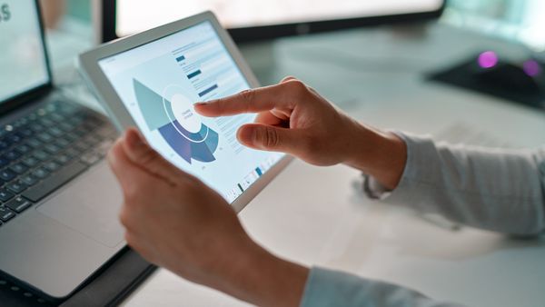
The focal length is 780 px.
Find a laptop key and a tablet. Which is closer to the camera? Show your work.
Laptop key: pixel (54, 182), depth ≈ 86.4 cm
Tablet: pixel (172, 94), depth ≈ 78.5 cm
Depths: 78.5 < 86.4
Answer: tablet
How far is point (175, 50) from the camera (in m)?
0.812
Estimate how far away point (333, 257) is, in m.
0.881
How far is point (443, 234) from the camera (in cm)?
94.4
